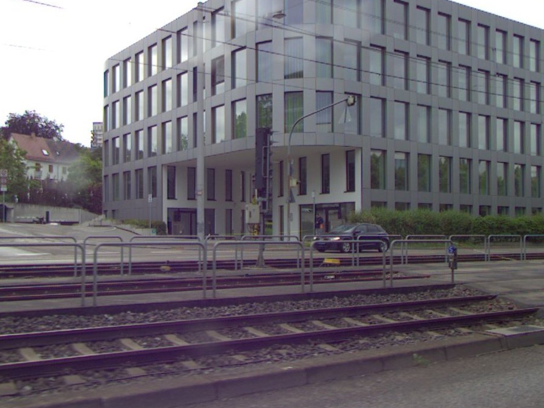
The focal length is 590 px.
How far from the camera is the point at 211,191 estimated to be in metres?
54.3

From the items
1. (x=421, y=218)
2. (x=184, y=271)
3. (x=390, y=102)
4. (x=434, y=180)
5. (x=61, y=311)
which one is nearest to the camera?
(x=61, y=311)

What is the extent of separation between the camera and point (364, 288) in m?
12.0

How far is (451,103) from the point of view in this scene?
4954 centimetres

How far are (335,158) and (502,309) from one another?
1349 inches

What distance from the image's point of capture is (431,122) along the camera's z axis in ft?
156

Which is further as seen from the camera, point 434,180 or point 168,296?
point 434,180

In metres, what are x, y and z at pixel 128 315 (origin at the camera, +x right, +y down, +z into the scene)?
(-2.08, 1.56, 8.35)

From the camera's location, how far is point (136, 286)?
1053 centimetres

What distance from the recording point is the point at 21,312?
7.58 meters

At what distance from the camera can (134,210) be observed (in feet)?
176

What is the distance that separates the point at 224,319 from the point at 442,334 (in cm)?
289

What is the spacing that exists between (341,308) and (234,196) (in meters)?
46.5

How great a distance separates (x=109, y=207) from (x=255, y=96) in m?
23.5

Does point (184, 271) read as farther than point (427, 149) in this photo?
No

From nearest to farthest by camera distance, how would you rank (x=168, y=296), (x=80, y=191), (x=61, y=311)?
(x=61, y=311), (x=168, y=296), (x=80, y=191)

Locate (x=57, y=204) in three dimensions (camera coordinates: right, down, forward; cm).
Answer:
(-2414, -5, 6373)

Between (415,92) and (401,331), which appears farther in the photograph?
(415,92)

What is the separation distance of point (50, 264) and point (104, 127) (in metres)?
47.8

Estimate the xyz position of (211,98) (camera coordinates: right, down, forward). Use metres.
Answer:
(-4.72, -7.76, 45.23)

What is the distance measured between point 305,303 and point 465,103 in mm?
44405

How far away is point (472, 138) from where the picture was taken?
2009 inches

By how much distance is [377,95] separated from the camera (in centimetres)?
4388
